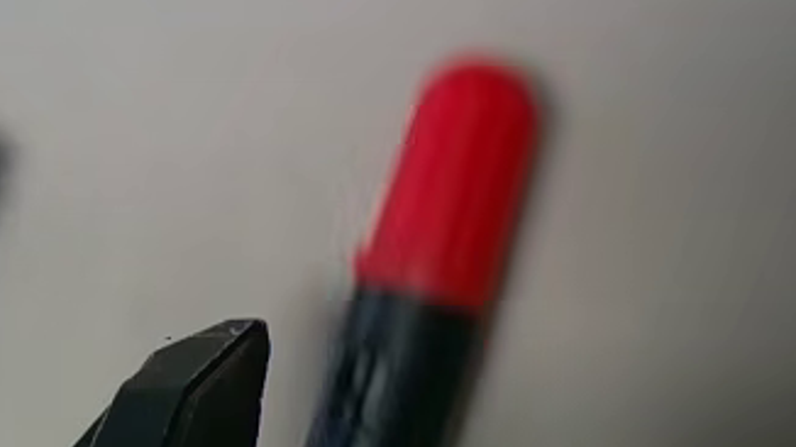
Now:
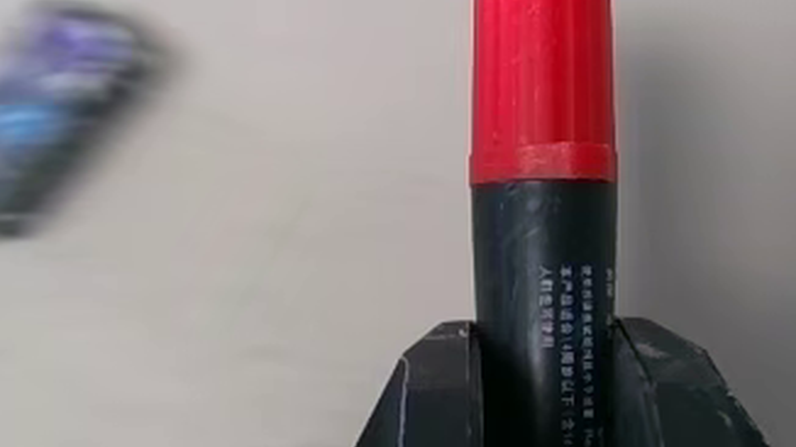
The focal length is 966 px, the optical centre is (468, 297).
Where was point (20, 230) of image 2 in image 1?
out of view
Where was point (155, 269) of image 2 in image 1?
[46, 412]
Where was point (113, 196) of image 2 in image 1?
out of view
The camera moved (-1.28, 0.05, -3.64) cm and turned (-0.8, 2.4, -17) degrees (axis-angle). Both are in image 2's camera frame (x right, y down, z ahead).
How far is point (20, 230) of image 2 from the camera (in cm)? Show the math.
Match in image 1: out of view, so can't triangulate
Depth ≈ 17.8 cm
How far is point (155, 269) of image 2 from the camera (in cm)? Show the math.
Match in image 1: (46, 412)
Lens distortion: small
Corrected for the turn = (46, 412) rotated by (0.8, -2.4, 17) degrees = (-16, 264)
Disparity in x = -16 - 155 = -171 px
Pixels from centre = -16 - 468 = -484 px
Depth = (focal length * move right - pixels from centre * move ahead) / disparity = (966 * (-1.28) - (-484) * (-3.64)) / (-171) = (-1236.48 - 1761.76) / (-171) = -2998.24 / (-171) = 17.5 cm
